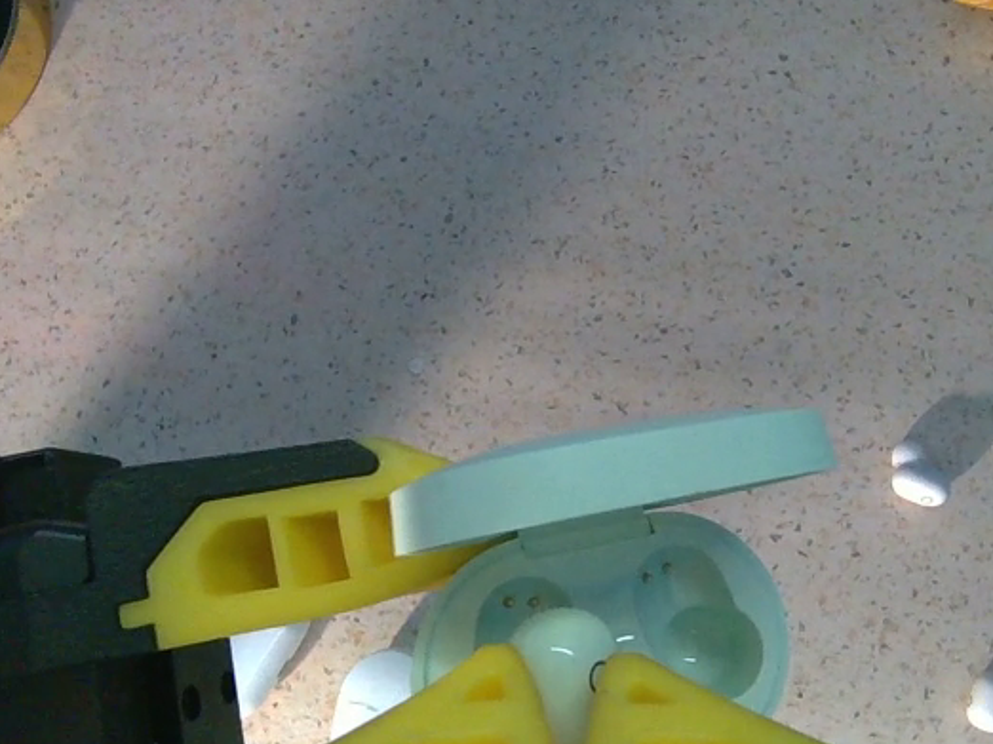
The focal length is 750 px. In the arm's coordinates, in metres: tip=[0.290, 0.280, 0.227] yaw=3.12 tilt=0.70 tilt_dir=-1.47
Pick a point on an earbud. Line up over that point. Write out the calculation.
Earbud: pixel (560, 649)
Going straight down, the gripper lands at: (628, 633)
Error right in the image ≈ 0.000 m
Error up in the image ≈ 0.006 m (measured parallel to the ground, though from here the point appears below the landing spot)
Image right, in the arm's axes = (cos(yaw), sin(yaw)) = (cos(3.12), sin(3.12)) = (-1.000, 0.022)
Image up, in the arm's axes = (-sin(yaw), cos(yaw)) = (-0.022, -1.000)
Move = error right × image right + error up × image up = 0.000 × (-1.000, 0.022) + 0.006 × (-0.022, -1.000) = (0.000, -0.006) m
Target = tip + move = (0.290, 0.280) + (0.000, -0.006) = (0.290, 0.274) m
Distance to move = √(0.000² + (-0.006)²) = 0.006 m
Lined up already (within 0.02 m)? 0.006 < 0.02, so yes
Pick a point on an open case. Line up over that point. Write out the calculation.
Open case: pixel (727, 625)
Going straight down, the gripper lands at: (628, 633)
Error right in the image ≈ 0.022 m
Error up in the image ≈ 0.007 m
Image right, in the arm's axes = (cos(yaw), sin(yaw)) = (cos(3.12), sin(3.12)) = (-1.000, 0.022)
Image up, in the arm's axes = (-sin(yaw), cos(yaw)) = (-0.022, -1.000)
Move = error right × image right + error up × image up = 0.022 × (-1.000, 0.022) + 0.007 × (-0.022, -1.000) = (-0.022, -0.007) m
Target = tip + move = (0.290, 0.280) + (-0.022, -0.007) = (0.268, 0.273) m
Distance to move = √((-0.022)² + (-0.007)²) = 0.023 m
Lined up already (within 0.02 m)? 0.023 ≥ 0.02, so no
